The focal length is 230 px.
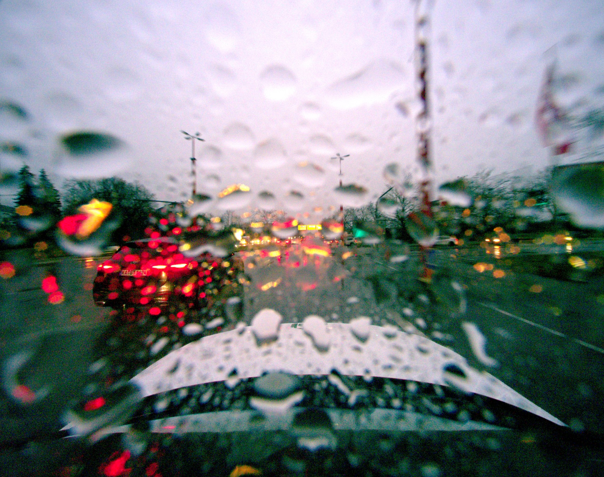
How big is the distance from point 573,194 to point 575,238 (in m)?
34.0

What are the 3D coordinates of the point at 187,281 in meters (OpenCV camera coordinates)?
(-2.35, 0.86, 4.48)

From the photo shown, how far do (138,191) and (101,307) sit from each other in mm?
49897

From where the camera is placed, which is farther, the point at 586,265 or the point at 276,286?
the point at 586,265

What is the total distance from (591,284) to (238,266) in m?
10.6

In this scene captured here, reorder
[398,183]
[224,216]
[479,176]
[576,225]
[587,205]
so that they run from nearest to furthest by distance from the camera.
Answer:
[587,205] → [398,183] → [224,216] → [479,176] → [576,225]

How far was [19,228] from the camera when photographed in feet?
170

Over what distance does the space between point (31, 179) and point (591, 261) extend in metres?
92.7

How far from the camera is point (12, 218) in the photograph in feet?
168

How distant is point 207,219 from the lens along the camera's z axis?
84.3ft

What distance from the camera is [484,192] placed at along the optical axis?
1379 inches

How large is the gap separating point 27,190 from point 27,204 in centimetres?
392

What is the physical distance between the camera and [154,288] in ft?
12.0

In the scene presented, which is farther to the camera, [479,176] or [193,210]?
[479,176]

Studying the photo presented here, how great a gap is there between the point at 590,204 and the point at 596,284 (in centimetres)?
601

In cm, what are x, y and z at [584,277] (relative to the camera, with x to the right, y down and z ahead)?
(918, 132, 746)

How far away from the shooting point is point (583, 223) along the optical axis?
170 feet

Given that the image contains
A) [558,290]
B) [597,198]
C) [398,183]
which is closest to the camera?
[558,290]

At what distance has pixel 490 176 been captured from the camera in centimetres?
3443

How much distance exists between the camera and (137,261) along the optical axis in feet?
12.0

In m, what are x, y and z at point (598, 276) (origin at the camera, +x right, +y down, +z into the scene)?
(9.52, 1.26, 7.38)

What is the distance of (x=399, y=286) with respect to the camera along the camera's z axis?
22.3 feet

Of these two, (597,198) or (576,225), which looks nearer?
(597,198)
